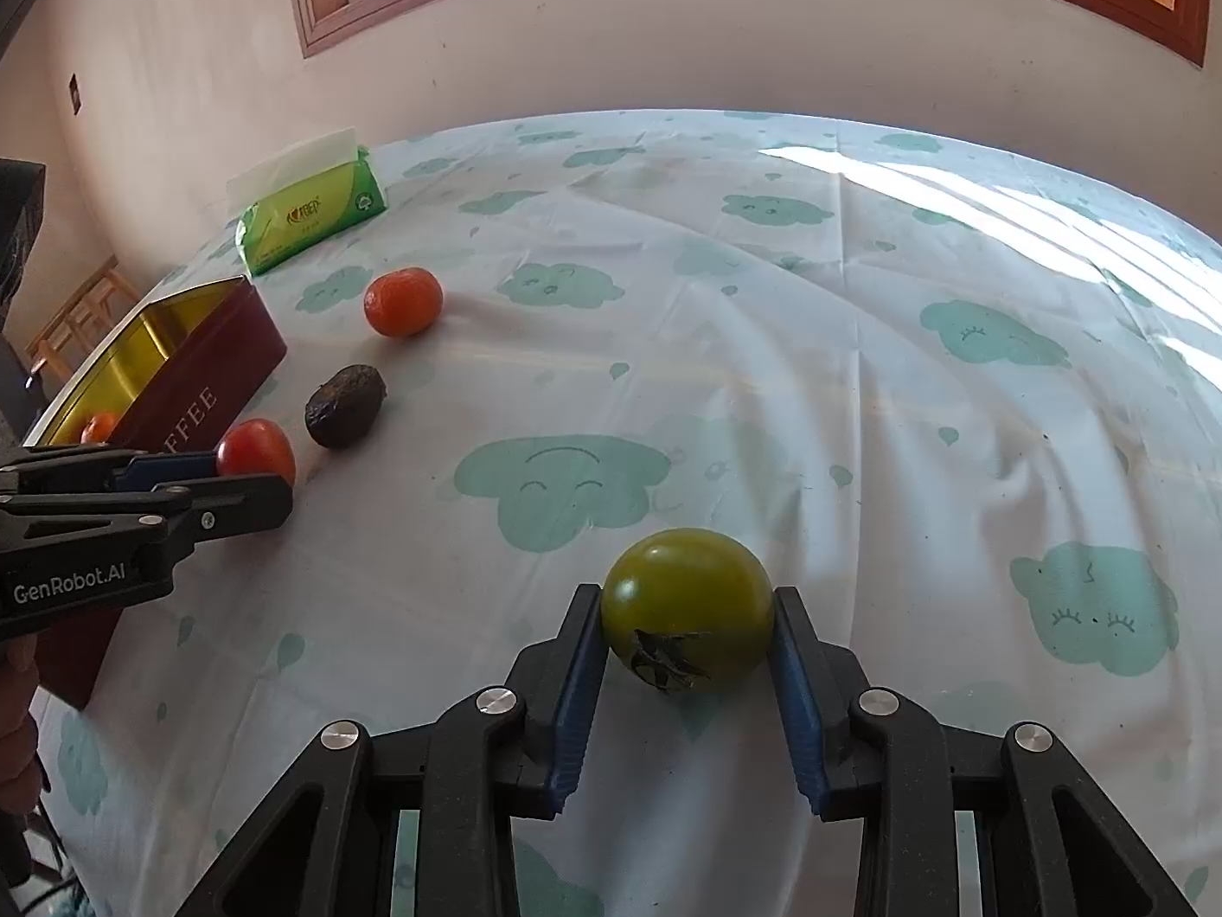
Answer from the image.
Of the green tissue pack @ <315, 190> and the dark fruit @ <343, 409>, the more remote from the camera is the green tissue pack.
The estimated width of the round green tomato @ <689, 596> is 0.04m.
